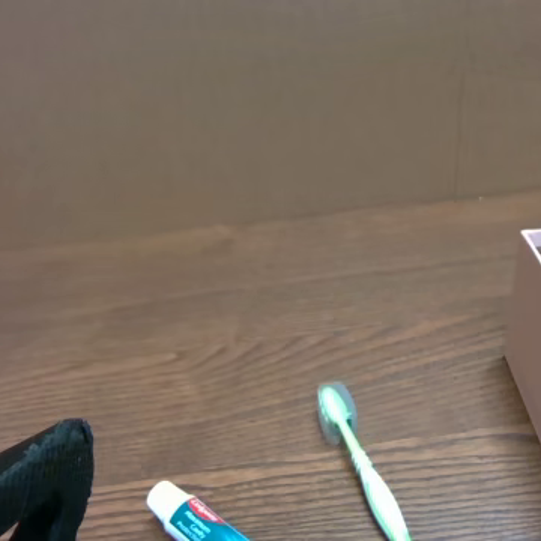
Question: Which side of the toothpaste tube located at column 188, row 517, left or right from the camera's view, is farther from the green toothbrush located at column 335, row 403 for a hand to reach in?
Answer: left

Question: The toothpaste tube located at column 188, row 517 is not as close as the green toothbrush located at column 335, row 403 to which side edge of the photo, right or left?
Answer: right

